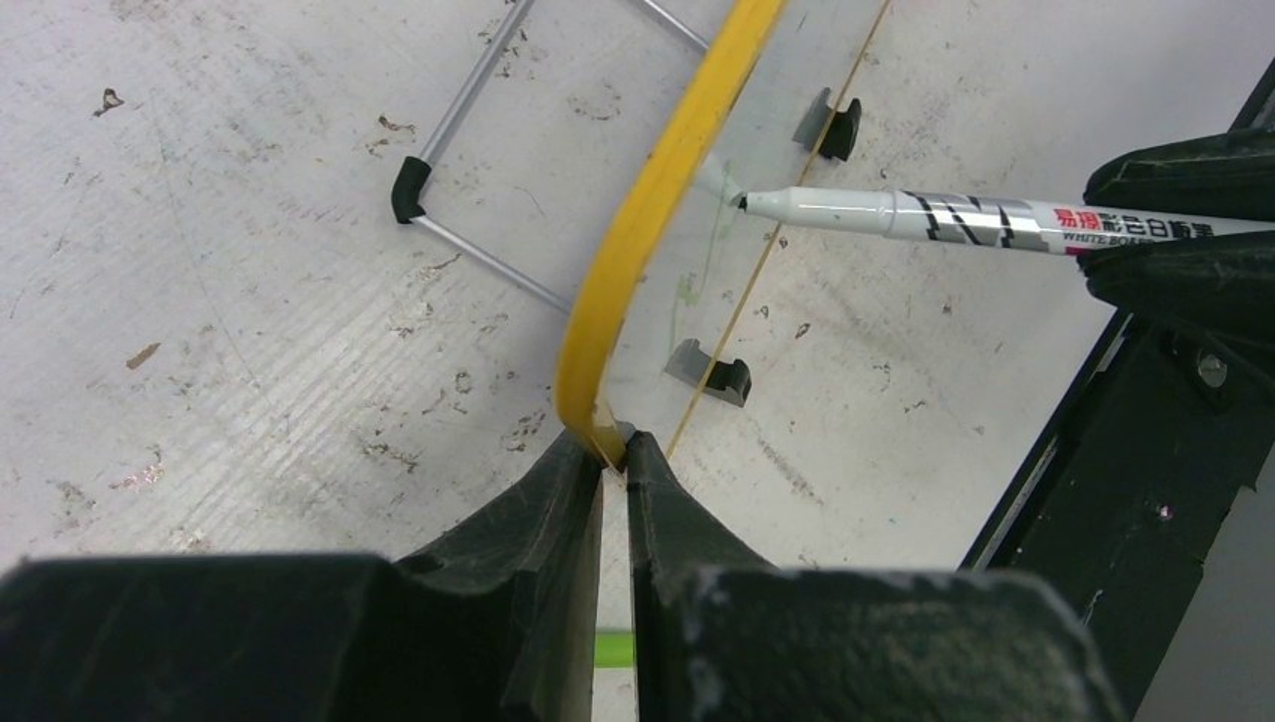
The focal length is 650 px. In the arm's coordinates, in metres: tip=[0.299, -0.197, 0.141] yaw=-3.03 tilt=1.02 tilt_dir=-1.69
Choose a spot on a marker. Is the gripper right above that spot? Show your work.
Marker: at (1060, 229)
Where the gripper would land: (513, 436)
Error right in the image ≈ 0.083 m
Error up in the image ≈ 0.045 m
Image right, in the arm's axes = (cos(yaw), sin(yaw)) = (cos(-3.03), sin(-3.03)) = (-0.994, -0.111)
Image up, in the arm's axes = (-sin(yaw), cos(yaw)) = (0.111, -0.994)
Move = error right × image right + error up × image up = 0.083 × (-0.994, -0.111) + 0.045 × (0.111, -0.994) = (-0.078, -0.054) m
Goal = tip + move = (0.299, -0.197) + (-0.078, -0.054) = (0.221, -0.251) m
Length of the move = √((-0.078)² + (-0.054)²) = 0.095 m
Lined up (within 0.02 m)? 0.095 ≥ 0.02, so no
